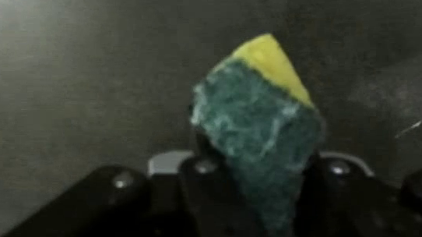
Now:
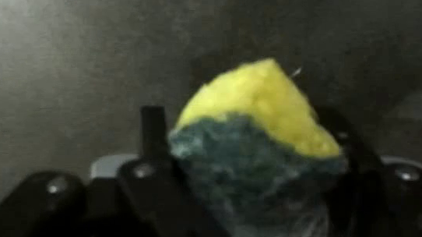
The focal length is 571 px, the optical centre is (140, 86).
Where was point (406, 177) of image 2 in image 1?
on the gripper
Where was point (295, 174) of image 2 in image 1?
moved
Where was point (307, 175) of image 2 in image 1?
moved
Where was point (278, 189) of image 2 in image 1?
moved
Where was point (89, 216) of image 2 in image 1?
on the gripper
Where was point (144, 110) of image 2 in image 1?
moved
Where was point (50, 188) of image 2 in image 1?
on the gripper
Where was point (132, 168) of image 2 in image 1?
on the gripper
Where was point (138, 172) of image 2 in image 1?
on the gripper
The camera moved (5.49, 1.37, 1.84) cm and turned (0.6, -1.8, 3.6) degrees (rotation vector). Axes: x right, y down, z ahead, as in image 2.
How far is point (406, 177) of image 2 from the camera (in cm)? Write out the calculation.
Match in image 1: it moves with the camera, so can't triangulate
Depth by eye ~ 12.5 cm
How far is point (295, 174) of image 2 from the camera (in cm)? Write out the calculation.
Match in image 1: it moved, so can't triangulate
Depth by eye ~ 13.4 cm
